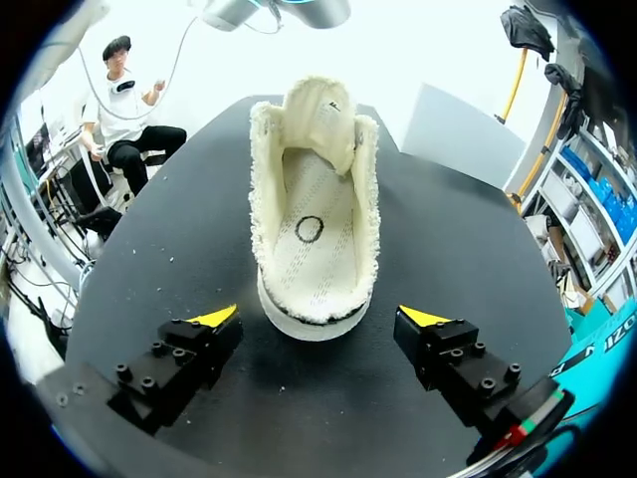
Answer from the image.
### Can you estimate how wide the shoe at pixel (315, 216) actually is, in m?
0.074 metres.

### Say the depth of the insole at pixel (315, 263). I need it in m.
0.152 metres.

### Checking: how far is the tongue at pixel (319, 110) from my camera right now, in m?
0.167 metres.

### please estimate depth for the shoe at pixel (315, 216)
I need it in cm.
18.6 centimetres.

